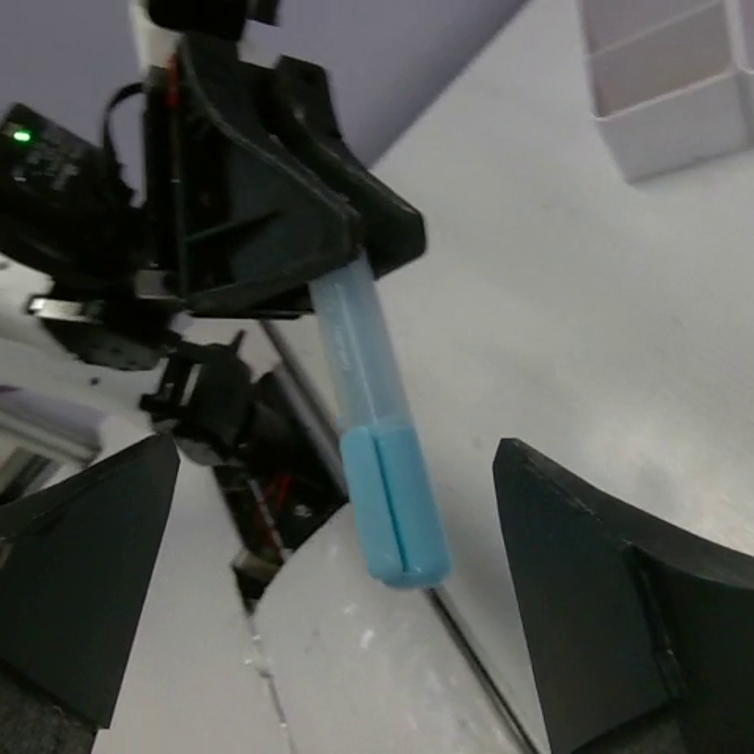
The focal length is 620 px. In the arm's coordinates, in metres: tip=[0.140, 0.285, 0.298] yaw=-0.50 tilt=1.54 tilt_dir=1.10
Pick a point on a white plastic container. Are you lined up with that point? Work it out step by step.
White plastic container: pixel (662, 71)
Going straight down, the gripper lands at: (373, 479)
Gap right in the picture ≈ 0.127 m
Gap up in the picture ≈ 0.376 m
Picture right, in the arm's axes = (cos(yaw), sin(yaw)) = (cos(-0.50), sin(-0.50)) = (0.878, -0.479)
Picture up, in the arm's axes = (-sin(yaw), cos(yaw)) = (0.479, 0.878)
Move = gap right · picture right + gap up · picture up = 0.127 · (0.878, -0.479) + 0.376 · (0.479, 0.878) = (0.292, 0.269) m
Goal = tip + move = (0.140, 0.285) + (0.292, 0.269) = (0.432, 0.554) m
Length of the move = √(0.292² + 0.269²) = 0.397 m
Lined up (within 0.02 m)? 0.397 ≥ 0.02, so no
